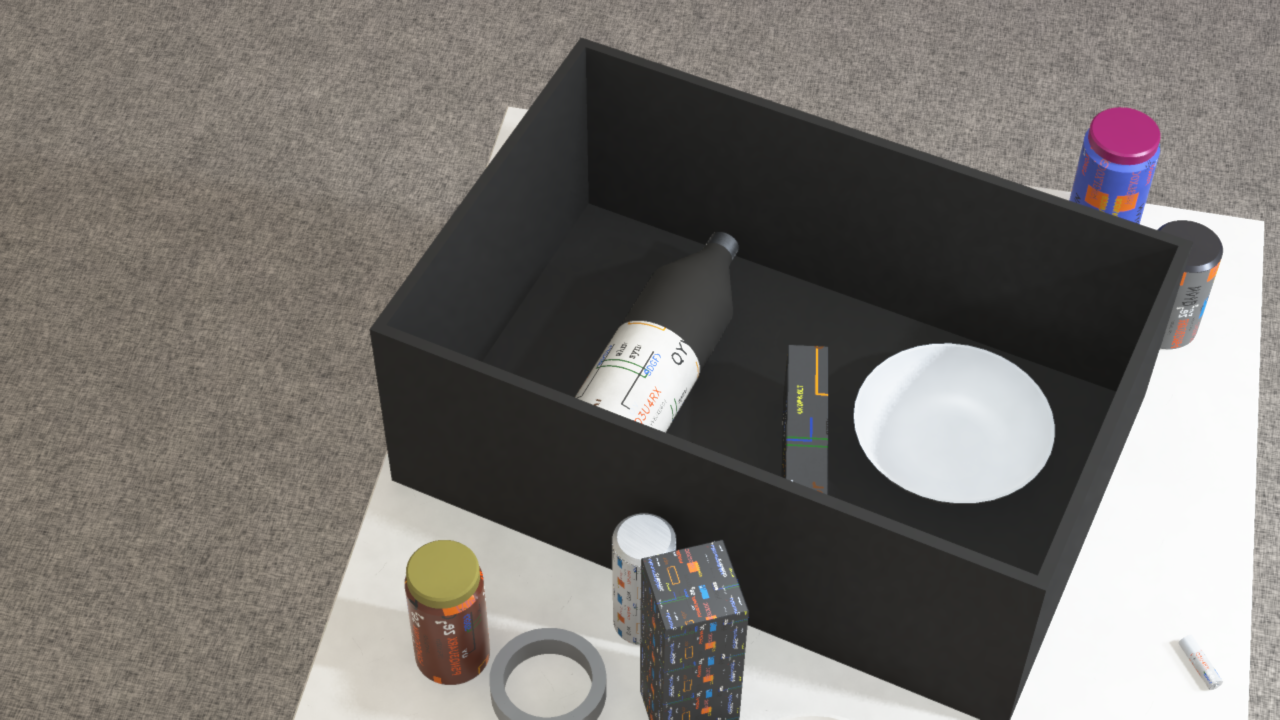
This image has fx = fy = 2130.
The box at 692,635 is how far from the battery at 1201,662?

0.49 m.

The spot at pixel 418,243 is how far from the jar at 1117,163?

1.27 m.

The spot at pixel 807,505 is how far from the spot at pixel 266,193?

1.60 m.

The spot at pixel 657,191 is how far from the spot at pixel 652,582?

0.58 m.

